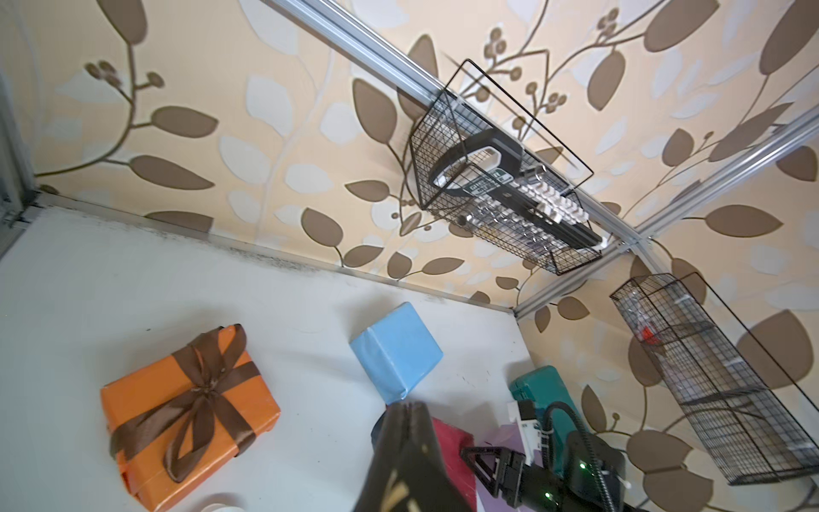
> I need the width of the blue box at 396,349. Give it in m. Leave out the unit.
0.145
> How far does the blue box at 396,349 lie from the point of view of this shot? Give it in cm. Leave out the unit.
53.7
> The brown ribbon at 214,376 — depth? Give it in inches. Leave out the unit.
13.9
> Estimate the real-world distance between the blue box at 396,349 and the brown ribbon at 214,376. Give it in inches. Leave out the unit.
11.3
